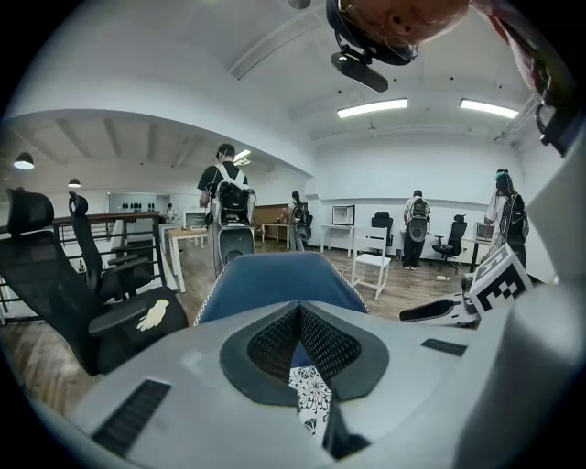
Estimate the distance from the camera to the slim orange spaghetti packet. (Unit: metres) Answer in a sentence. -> I don't see any slim orange spaghetti packet in this image.
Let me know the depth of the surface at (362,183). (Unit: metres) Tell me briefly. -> Approximately 3.05 m.
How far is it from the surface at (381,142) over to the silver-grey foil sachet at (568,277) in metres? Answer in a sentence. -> This image doesn't seem to have a silver-grey foil sachet in it.
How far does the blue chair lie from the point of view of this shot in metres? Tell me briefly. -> Roughly 0.31 m.
